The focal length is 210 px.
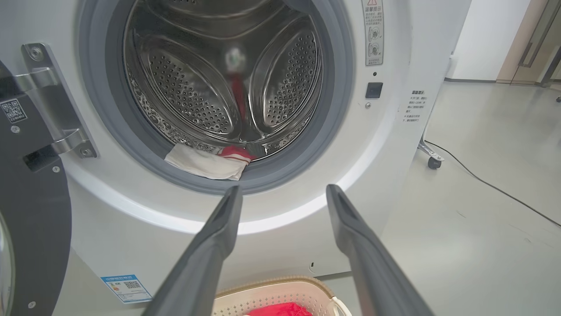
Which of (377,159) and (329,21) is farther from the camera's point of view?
(377,159)

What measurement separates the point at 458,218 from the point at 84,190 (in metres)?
1.03

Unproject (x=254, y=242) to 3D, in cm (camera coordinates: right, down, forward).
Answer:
(-5.3, 15.1, 43.7)

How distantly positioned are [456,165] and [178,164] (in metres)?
1.22

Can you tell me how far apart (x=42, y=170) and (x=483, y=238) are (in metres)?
1.04

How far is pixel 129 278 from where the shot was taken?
1.338 ft

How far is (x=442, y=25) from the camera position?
10.00 inches

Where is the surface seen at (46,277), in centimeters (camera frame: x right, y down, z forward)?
(-26.3, 12.2, 22.2)

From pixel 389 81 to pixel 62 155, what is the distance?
0.46 meters

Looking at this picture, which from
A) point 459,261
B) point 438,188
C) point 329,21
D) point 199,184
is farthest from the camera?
point 438,188

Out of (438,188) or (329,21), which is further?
(438,188)

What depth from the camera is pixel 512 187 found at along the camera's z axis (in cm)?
87.0

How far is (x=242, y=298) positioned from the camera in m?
0.40

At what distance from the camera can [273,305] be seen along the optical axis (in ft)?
1.36

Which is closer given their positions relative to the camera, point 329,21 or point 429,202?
point 329,21

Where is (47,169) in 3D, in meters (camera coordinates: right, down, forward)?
(-0.258, 0.001, 0.222)

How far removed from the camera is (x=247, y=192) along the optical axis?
0.37 m

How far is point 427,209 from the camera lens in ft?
2.56

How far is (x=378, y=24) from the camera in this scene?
259 millimetres

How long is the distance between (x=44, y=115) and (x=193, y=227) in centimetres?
25.2

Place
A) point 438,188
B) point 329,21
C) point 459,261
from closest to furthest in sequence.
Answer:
1. point 329,21
2. point 459,261
3. point 438,188

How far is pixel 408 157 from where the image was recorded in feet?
1.17

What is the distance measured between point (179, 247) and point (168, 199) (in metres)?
0.10
